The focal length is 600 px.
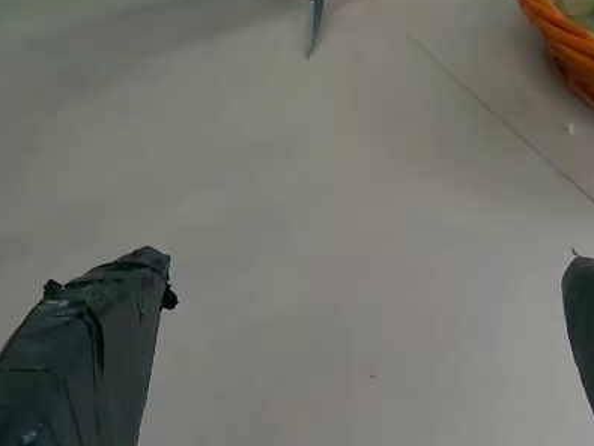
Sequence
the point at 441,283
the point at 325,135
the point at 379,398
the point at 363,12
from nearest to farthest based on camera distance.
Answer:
the point at 379,398
the point at 441,283
the point at 325,135
the point at 363,12

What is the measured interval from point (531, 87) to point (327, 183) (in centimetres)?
18.8

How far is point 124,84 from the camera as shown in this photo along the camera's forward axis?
0.401m

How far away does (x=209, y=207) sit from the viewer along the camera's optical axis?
337 mm

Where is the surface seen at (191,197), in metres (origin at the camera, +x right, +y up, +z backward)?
(-0.060, 0.015, -0.341)

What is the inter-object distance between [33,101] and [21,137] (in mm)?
34

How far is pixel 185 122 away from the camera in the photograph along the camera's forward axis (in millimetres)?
382

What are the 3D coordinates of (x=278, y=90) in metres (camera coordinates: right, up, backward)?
(-0.012, 0.091, -0.410)

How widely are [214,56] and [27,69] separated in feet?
0.417

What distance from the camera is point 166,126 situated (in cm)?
37.9

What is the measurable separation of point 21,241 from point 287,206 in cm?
14.5

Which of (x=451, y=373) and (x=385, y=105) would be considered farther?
(x=385, y=105)

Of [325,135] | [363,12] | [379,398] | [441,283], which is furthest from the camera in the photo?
[363,12]

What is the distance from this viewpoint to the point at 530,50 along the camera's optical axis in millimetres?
465

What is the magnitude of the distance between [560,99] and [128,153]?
0.304 metres

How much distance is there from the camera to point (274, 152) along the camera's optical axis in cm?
37.2

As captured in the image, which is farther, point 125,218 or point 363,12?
point 363,12

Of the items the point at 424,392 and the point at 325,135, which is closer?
the point at 424,392

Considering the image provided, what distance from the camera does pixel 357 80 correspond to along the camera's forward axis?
0.425m

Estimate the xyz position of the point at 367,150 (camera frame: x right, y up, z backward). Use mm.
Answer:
(45, 46, -381)

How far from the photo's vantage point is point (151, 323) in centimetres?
9.5

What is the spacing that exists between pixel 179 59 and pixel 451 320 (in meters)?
0.262

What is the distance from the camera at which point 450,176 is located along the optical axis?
1.218 feet
